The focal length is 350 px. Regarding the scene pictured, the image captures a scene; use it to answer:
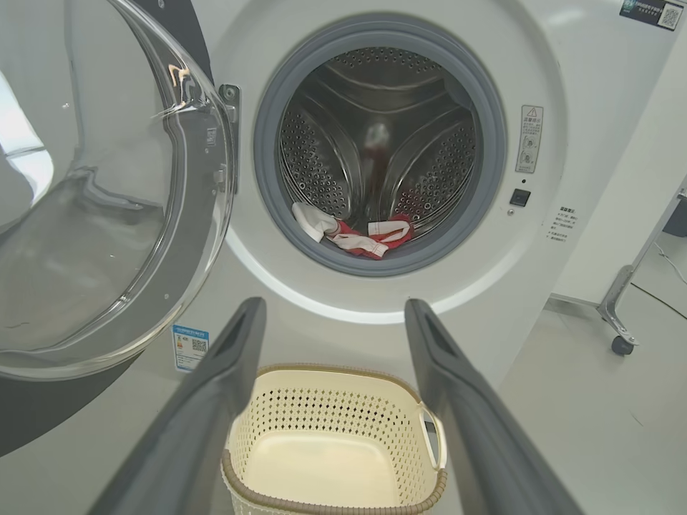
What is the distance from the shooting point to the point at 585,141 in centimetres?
39.1

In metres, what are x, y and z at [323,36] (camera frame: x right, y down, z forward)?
(-0.023, -0.248, 0.387)

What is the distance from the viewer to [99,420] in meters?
0.545

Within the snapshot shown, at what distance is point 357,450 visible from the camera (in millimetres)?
574

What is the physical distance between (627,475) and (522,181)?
0.625 m

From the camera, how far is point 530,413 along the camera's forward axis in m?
0.734

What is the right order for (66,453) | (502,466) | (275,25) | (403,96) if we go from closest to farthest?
(502,466), (275,25), (66,453), (403,96)

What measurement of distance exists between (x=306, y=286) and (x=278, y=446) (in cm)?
25.9

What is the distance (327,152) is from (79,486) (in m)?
0.649

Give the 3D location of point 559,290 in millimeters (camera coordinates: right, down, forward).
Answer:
(679, 105, 1108)

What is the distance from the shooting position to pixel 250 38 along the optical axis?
1.289ft

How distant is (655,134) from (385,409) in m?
0.946

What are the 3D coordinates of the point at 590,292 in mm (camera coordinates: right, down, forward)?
(772, 110, 1098)

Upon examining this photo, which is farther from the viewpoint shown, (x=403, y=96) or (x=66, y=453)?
(x=403, y=96)

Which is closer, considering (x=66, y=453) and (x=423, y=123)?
(x=66, y=453)

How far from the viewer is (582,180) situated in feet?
1.348

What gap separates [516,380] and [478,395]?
2.862ft

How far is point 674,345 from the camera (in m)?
1.110

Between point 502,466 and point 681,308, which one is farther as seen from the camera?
point 681,308

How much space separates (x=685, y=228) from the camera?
2.427 meters

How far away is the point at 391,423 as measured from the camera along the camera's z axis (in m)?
0.566

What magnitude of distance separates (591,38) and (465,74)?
0.127m

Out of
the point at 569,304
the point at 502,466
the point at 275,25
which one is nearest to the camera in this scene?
the point at 502,466
